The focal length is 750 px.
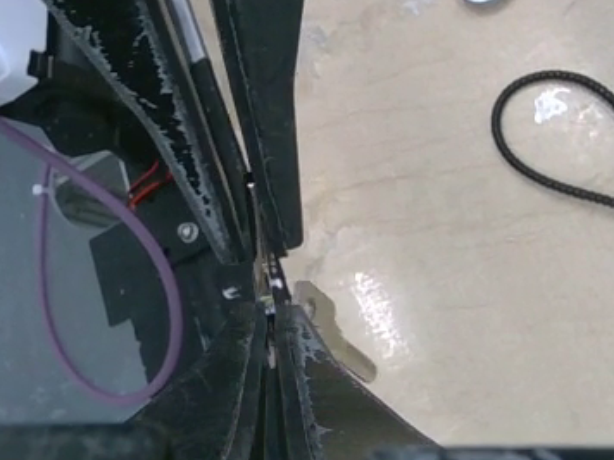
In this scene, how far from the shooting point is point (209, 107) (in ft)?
0.43

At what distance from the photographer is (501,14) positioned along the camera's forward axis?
0.43m

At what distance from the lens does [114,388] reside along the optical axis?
1.610 ft

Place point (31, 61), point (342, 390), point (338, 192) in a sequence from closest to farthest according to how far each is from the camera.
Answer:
point (342, 390), point (31, 61), point (338, 192)

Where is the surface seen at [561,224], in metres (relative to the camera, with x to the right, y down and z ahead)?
(0.132, -0.003, 0.394)

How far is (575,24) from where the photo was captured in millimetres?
408

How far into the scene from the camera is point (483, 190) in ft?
1.36

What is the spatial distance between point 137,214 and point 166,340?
0.285ft

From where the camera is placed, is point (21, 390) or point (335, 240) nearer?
point (335, 240)

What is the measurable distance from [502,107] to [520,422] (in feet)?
0.55

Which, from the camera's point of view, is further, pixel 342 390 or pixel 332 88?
pixel 332 88

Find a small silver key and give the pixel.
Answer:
(330, 331)

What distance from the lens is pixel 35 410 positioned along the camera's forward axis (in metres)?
0.52

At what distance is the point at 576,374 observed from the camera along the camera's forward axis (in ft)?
1.24

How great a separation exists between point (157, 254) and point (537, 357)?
0.24 meters

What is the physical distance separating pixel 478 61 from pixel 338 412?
1.224 feet

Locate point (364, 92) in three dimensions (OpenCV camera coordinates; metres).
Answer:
(0.035, -0.085, 0.457)

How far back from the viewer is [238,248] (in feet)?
0.48
